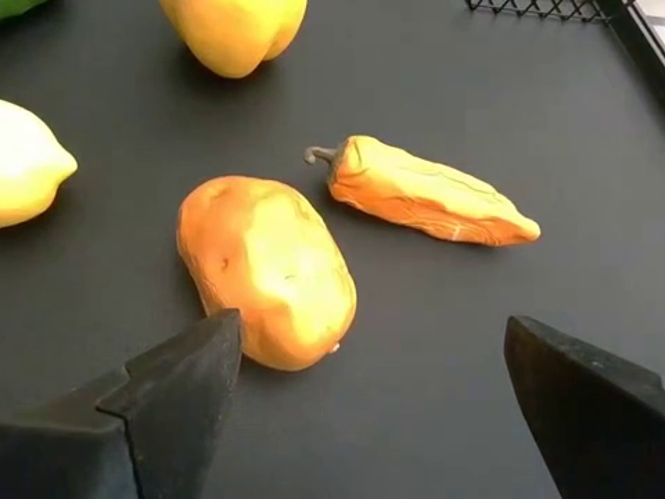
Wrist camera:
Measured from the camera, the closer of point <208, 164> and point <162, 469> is point <162, 469>.
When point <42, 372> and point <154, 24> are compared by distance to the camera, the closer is point <42, 372>.
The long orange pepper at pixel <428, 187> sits 240 mm from the camera.
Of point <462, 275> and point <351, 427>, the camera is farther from point <462, 275>.
